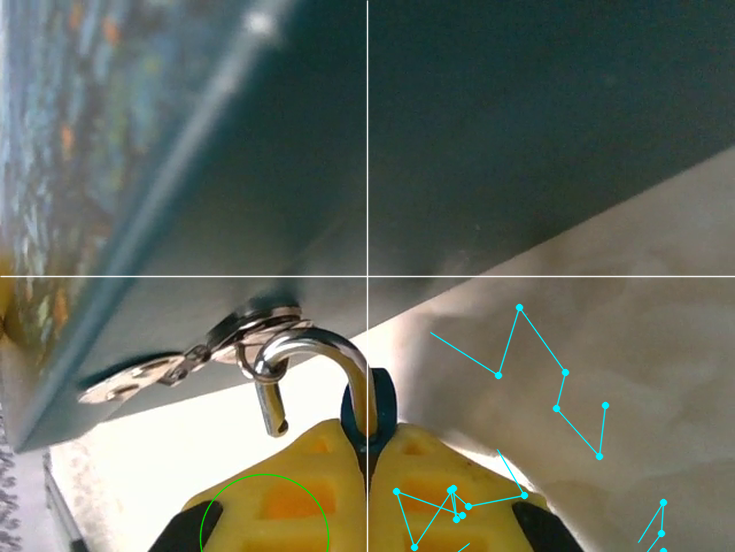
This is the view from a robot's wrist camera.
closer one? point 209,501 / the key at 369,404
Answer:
point 209,501
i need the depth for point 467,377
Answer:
3.9in
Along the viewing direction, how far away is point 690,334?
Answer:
2.7in
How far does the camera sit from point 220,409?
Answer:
7.7in
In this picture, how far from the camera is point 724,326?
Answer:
2.6in
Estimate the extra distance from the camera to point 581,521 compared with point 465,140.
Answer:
1.5in
